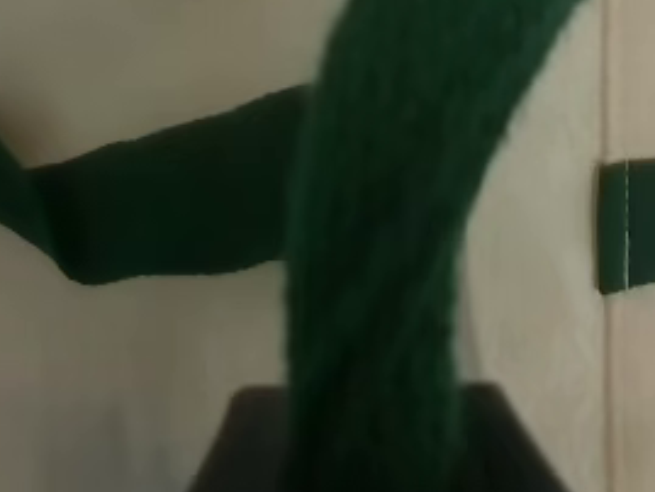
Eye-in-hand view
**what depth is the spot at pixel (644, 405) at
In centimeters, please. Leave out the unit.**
48

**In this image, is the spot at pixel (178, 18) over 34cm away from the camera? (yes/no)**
yes

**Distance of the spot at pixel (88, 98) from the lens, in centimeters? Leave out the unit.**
45

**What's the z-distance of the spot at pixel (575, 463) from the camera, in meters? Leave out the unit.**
0.46

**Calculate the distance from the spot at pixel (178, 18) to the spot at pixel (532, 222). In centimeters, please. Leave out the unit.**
13

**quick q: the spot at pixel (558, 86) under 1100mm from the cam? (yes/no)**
yes

